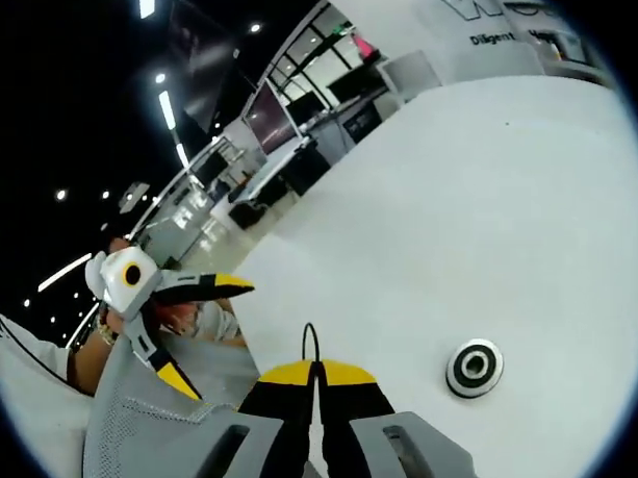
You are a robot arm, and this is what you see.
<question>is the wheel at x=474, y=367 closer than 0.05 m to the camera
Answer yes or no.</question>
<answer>no</answer>
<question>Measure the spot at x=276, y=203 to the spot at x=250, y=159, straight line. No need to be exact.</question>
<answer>roughly 1.6 m</answer>
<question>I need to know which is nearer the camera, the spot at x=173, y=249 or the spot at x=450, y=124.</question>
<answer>That's the spot at x=450, y=124.</answer>
